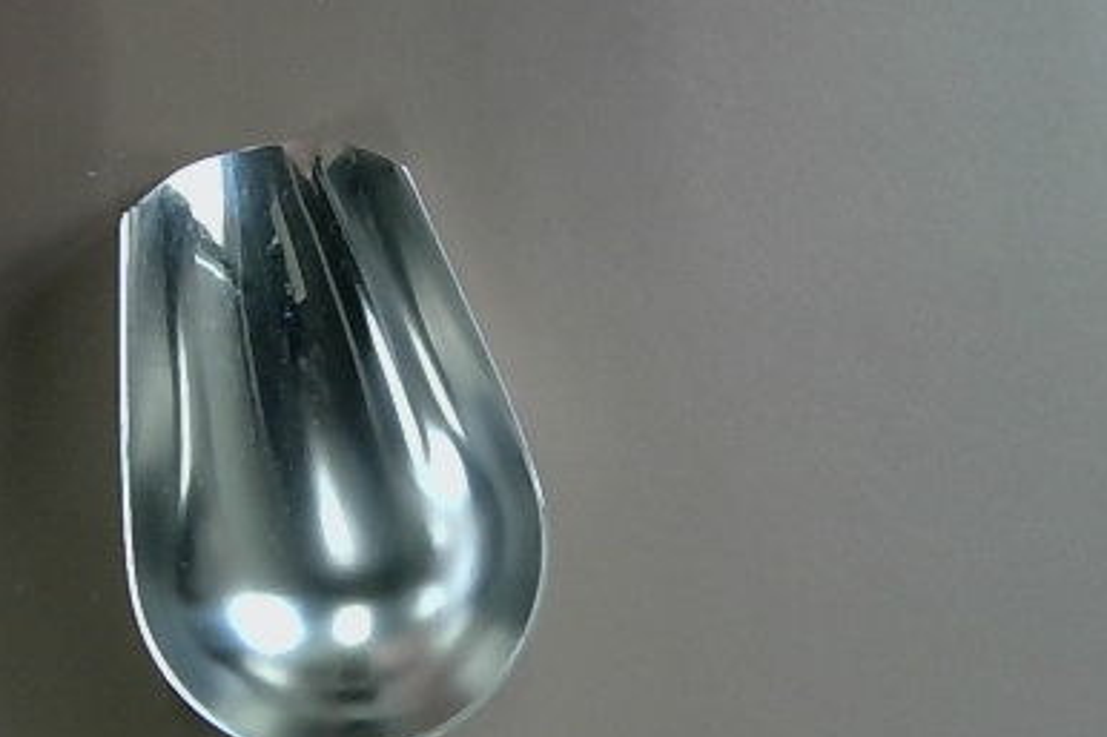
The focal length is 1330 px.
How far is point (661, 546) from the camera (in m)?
0.358
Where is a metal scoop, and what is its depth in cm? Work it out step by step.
Location: (328, 480)
Edge pixels: (142, 625), (532, 612)
Span in the image = √((532 - 142)² + (625 - 612)²) = 390 px
Real span ≈ 9.1 cm
Depth = focal length · real span / span in the image = 1330 · 9.1 / 390 = 31.0 cm
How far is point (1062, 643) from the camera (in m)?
0.371
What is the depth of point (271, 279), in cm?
32.3
